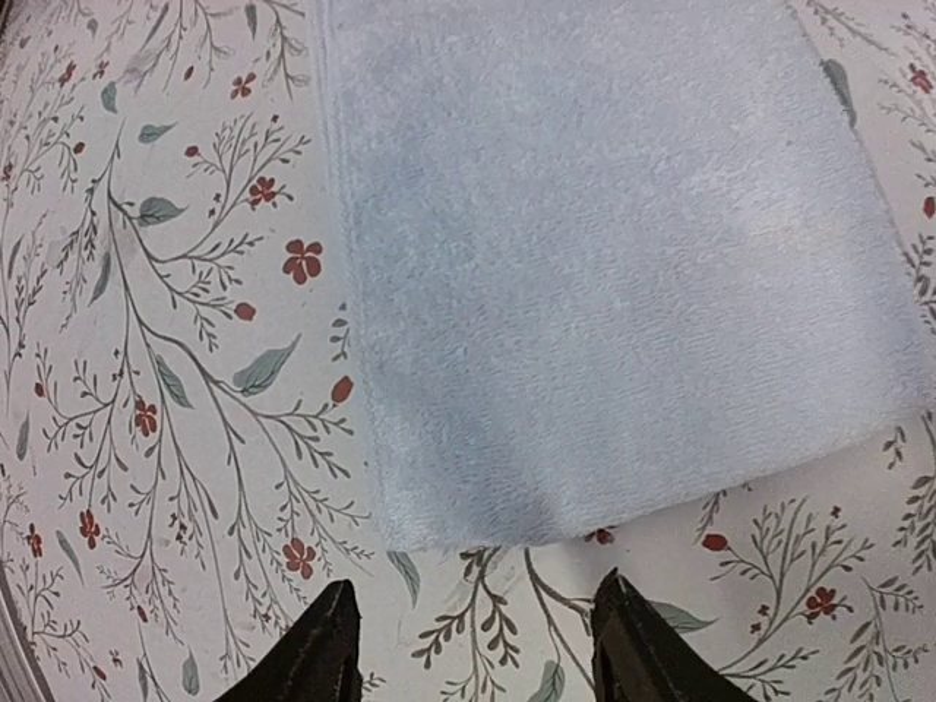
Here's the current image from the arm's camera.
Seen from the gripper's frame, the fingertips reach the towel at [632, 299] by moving 4.4 centimeters right, 4.3 centimeters up and 6.3 centimeters forward.
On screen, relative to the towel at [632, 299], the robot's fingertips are lower.
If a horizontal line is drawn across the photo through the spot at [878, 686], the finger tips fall above it.
